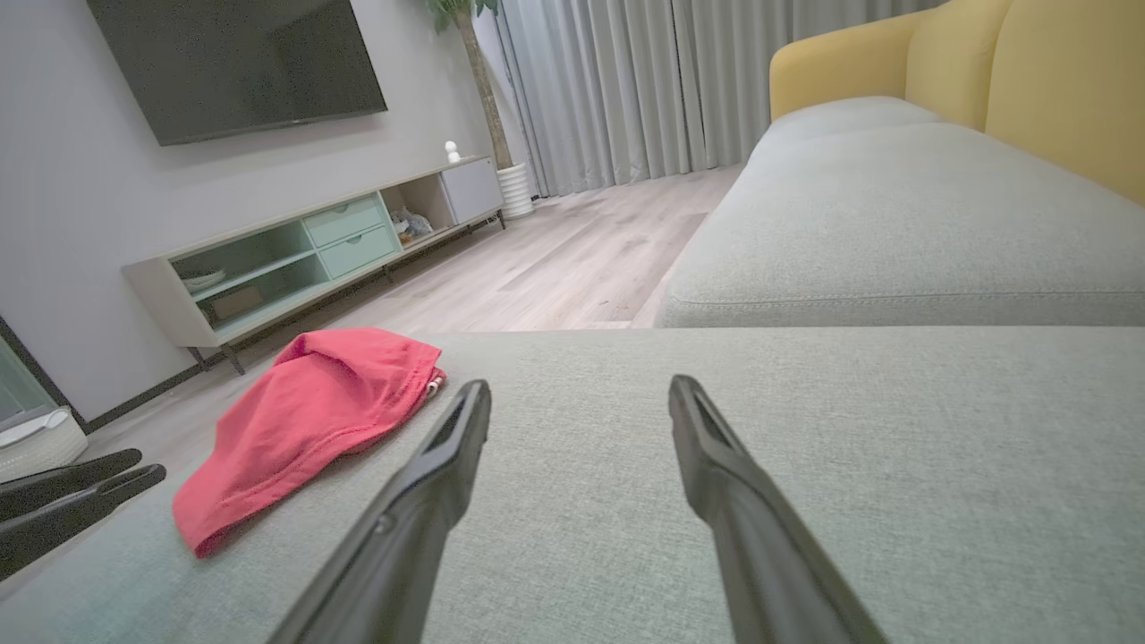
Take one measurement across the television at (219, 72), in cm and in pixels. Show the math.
Physical size ~ 117.2 cm
Endpoints: (122, 72), (374, 72)
Apparent size = 374 - 122 = 252 px
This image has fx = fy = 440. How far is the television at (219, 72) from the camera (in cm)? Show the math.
Distance = focal length * physical size / apparent size = 440 * 117.2 / 252 = 204.6 cm
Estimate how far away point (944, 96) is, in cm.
136.2
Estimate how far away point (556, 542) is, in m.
0.213
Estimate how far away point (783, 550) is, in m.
0.065
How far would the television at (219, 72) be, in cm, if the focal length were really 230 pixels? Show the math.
Distance = focal length * physical size / apparent size = 230 * 117.2 / 252 = 107.0 cm
